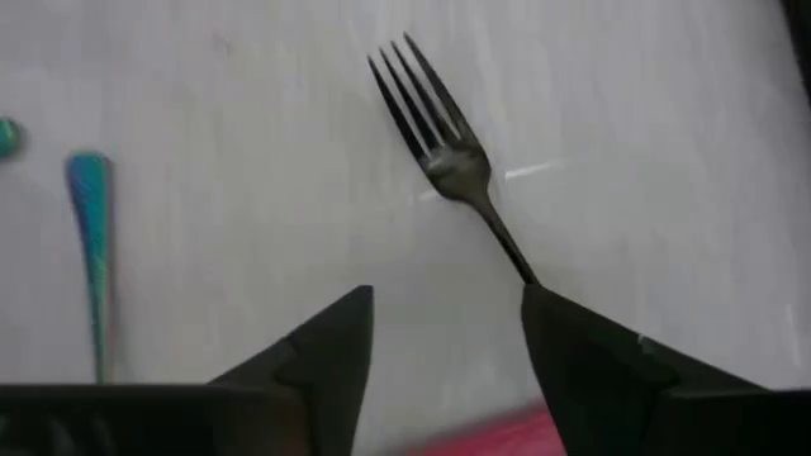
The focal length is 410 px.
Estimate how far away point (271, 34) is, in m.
0.180
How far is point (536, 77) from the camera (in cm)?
17.0
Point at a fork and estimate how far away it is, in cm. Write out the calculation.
Pixel: (449, 153)
Edges: (431, 182), (483, 151)
Span in the image = sqrt((483 - 431)**2 + (182 - 151)**2) = 61 px
True span ~ 2.4 cm
Distance = focal length * true span / span in the image = 410 * 2.4 / 61 = 16.1 cm
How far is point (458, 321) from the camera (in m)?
0.168
